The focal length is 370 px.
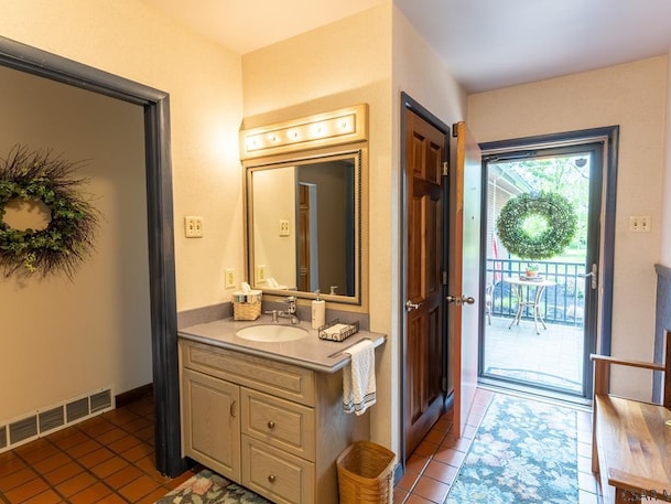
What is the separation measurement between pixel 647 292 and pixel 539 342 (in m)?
2.09

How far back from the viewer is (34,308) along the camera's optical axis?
2334 millimetres

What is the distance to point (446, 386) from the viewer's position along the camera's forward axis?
2.74 meters

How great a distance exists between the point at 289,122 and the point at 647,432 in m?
2.19

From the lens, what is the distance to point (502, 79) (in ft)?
8.70

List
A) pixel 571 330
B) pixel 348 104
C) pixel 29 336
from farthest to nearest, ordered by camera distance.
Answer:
pixel 571 330 > pixel 29 336 > pixel 348 104

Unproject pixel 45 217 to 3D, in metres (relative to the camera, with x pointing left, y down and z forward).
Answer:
(1.79, -0.21, 2.32)

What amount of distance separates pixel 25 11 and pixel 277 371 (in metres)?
1.72

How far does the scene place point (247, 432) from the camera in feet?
5.67

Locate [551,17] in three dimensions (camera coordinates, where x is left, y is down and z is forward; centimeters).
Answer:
(-109, -118, 185)

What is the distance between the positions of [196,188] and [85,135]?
115 centimetres

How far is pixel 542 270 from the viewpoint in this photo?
5232mm

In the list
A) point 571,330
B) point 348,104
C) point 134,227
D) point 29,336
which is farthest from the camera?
point 571,330

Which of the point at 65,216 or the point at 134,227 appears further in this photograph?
the point at 134,227

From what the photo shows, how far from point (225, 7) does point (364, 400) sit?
1953 millimetres

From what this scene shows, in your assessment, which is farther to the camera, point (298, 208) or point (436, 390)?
point (436, 390)

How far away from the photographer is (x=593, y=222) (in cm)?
270

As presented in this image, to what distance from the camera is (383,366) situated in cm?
187

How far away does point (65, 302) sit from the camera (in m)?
2.47

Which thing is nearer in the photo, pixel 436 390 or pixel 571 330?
pixel 436 390

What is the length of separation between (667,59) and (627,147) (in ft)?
1.77

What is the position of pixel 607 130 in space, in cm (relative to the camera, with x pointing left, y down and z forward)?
(-183, -82, 247)

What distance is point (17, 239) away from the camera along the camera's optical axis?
2.14m
